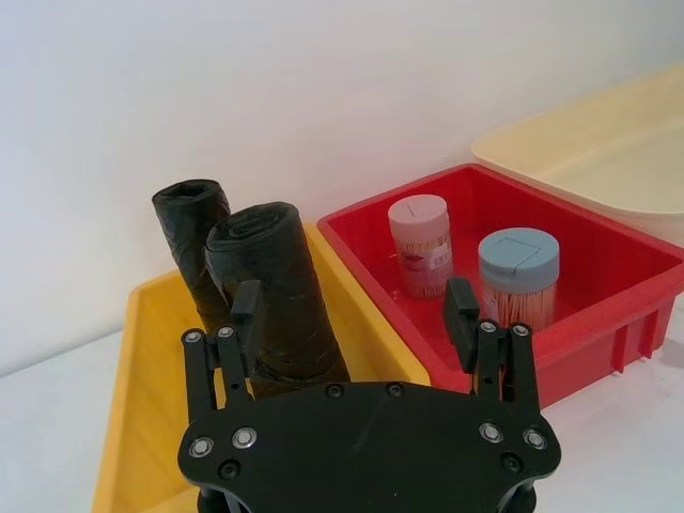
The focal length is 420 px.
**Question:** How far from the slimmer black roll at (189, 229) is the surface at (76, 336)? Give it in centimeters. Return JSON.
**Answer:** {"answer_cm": 28.3}

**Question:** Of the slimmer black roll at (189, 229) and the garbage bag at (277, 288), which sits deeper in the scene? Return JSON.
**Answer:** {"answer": "slimmer black roll"}

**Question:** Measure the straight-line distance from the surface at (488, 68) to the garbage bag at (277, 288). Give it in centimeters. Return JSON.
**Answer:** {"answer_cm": 43.9}

